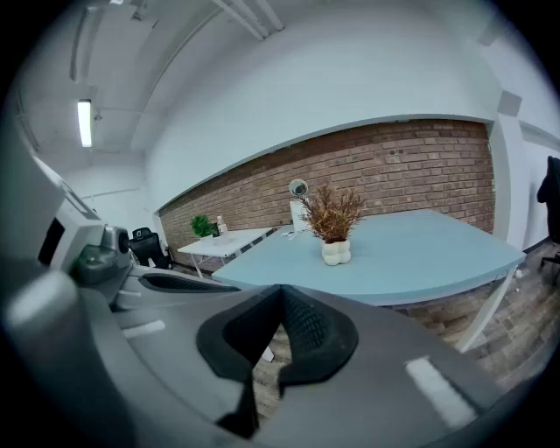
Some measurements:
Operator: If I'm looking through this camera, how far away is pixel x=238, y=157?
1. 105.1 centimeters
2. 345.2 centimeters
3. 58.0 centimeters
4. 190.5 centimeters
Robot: 1
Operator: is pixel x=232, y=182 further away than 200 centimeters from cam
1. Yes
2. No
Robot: 2
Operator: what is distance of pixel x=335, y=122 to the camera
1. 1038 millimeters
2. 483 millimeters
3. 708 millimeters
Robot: 3
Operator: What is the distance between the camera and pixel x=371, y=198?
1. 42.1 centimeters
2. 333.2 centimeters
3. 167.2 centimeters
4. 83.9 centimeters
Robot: 4
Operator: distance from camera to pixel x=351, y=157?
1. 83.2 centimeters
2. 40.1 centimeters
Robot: 1
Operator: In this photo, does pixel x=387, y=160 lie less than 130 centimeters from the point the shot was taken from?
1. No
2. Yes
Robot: 2
